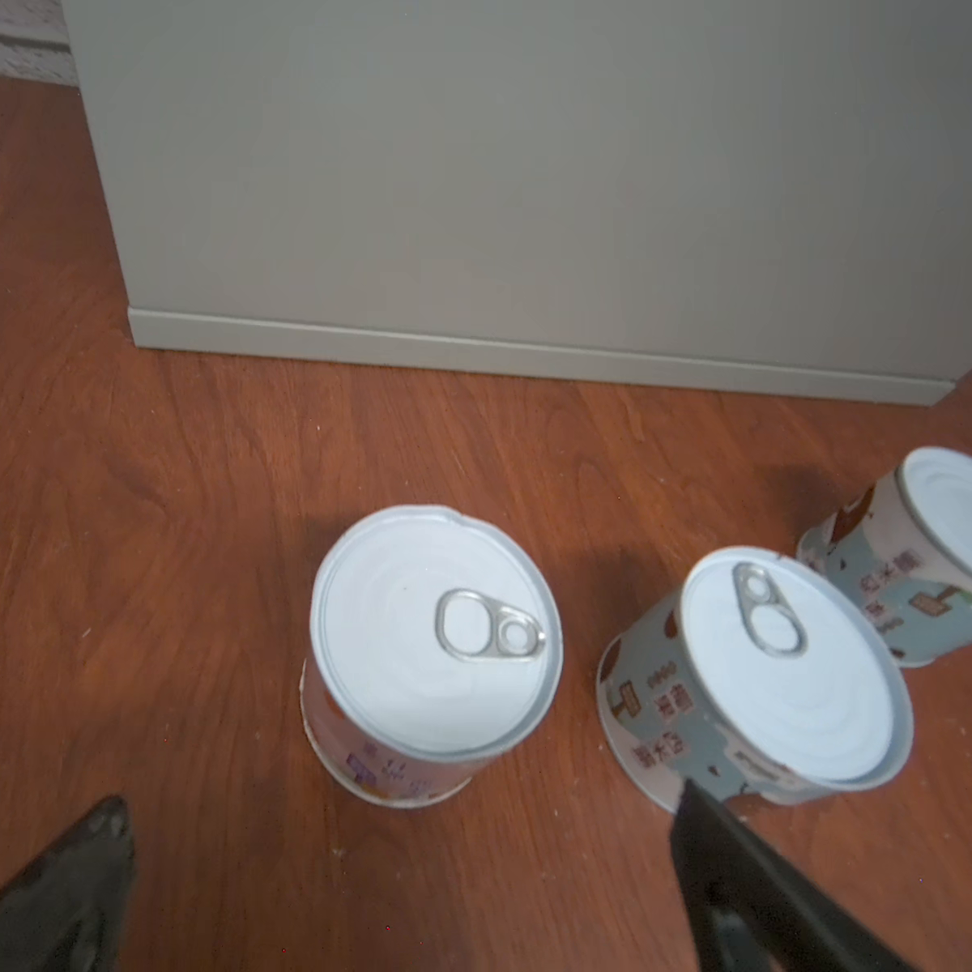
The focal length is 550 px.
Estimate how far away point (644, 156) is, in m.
0.237
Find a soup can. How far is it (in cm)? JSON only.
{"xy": [432, 670], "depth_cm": 15.2}
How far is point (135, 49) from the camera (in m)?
0.190
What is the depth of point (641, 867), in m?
0.190
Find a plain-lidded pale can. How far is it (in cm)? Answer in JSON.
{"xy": [945, 552], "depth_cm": 21.9}
